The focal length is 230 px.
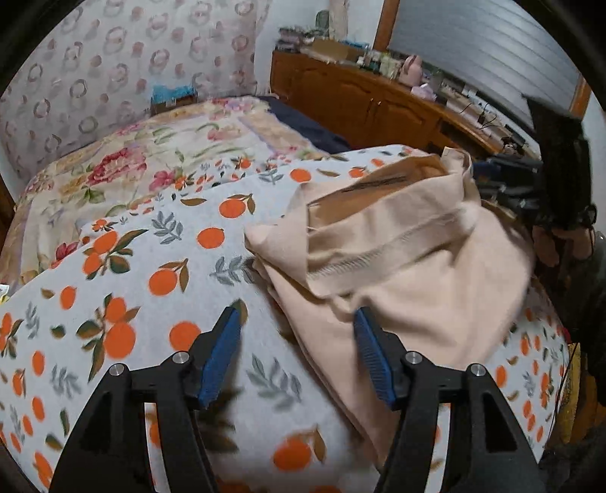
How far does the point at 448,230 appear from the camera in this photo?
0.409 ft

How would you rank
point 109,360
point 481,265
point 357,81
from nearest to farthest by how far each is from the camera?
point 109,360, point 481,265, point 357,81

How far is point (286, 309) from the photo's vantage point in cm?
12.1

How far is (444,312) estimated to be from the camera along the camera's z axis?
106mm

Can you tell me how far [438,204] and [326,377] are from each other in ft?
0.386

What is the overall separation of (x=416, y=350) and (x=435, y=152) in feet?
3.987

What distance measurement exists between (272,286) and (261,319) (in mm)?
21

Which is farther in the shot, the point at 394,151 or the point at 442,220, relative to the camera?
the point at 394,151

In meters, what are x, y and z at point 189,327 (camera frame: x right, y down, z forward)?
(-0.063, 0.042, 0.123)

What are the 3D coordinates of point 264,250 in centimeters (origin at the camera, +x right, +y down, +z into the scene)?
(-1.8, -0.3, 12.8)

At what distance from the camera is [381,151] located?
282mm

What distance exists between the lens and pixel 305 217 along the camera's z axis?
12.9cm

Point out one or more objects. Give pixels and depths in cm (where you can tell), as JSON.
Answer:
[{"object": "bed", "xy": [95, 212]}, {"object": "wooden cabinet", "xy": [364, 110], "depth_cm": 115.7}, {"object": "beige garment", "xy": [409, 273], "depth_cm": 12.1}]

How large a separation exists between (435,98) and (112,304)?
58.63 inches

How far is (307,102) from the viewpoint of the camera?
1461 mm

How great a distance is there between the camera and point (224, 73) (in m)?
1.330

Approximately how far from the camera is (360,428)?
0.092 meters

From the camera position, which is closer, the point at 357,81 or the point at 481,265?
the point at 481,265
